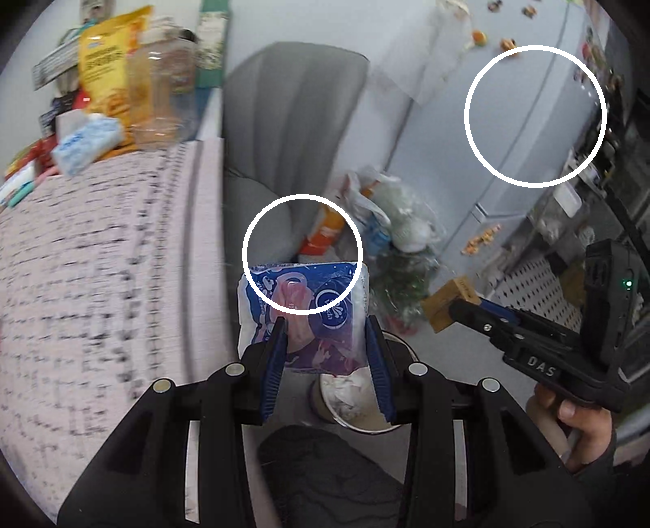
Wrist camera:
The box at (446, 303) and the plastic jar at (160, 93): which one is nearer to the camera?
The box
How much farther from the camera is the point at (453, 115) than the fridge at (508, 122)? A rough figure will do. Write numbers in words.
Eighteen centimetres
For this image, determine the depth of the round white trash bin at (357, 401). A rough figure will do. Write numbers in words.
Sixty-four centimetres
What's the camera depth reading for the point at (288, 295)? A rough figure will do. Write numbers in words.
Thirteen centimetres
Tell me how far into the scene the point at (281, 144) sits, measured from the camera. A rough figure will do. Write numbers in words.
Sixty-five centimetres
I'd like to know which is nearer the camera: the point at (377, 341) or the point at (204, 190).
The point at (377, 341)
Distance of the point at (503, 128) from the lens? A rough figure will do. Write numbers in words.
Fifty-two centimetres
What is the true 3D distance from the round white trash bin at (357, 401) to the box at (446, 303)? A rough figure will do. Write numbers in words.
Fifty-nine centimetres
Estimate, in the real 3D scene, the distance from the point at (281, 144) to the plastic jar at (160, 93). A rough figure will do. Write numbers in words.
Forty-three centimetres
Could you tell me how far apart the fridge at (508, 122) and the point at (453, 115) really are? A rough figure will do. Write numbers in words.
Twenty-two centimetres
